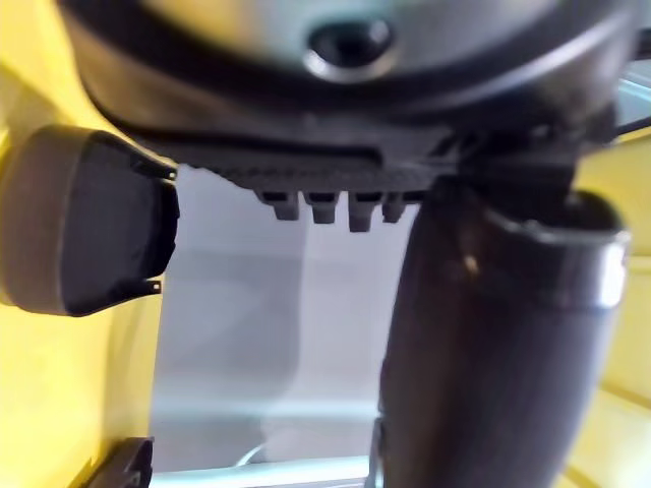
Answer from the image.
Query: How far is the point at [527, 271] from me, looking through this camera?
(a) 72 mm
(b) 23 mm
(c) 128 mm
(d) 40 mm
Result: d
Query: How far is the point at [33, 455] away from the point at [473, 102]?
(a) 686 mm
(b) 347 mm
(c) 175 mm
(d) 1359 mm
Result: b
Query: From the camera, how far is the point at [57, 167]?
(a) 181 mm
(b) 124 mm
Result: a
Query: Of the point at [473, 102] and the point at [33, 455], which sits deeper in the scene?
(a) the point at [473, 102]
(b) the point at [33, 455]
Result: b
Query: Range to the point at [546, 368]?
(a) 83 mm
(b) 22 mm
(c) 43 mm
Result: c
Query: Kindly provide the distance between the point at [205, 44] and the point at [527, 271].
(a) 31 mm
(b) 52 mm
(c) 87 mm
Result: b
